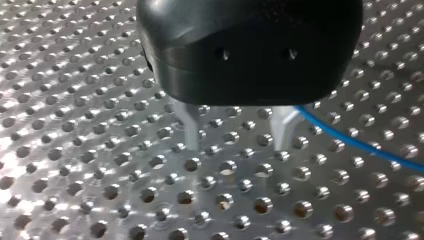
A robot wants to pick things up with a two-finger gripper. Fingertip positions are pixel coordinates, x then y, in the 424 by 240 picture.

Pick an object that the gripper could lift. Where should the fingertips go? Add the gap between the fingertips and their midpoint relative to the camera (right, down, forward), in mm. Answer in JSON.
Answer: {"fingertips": [[300, 164], [307, 97]], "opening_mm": 49, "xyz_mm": [52, -1, 178]}

